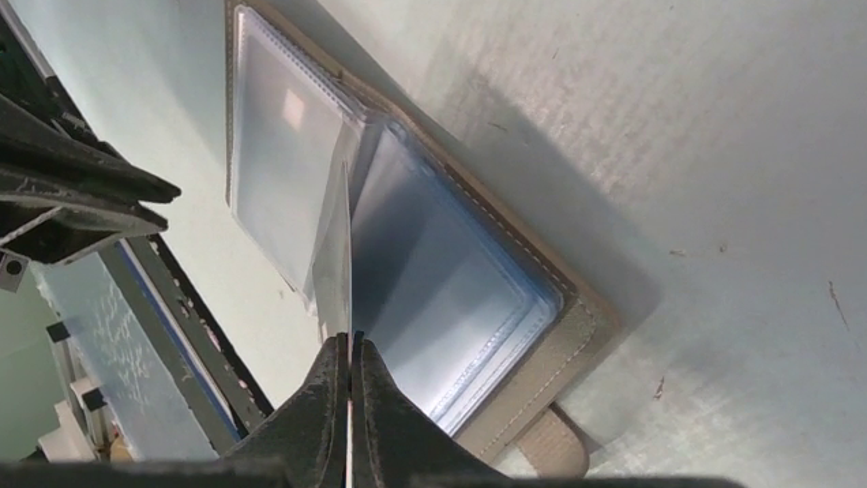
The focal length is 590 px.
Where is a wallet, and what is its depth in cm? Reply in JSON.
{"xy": [409, 261], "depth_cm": 16.6}
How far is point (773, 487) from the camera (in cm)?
11.9
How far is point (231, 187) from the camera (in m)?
0.240
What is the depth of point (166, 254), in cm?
37.3
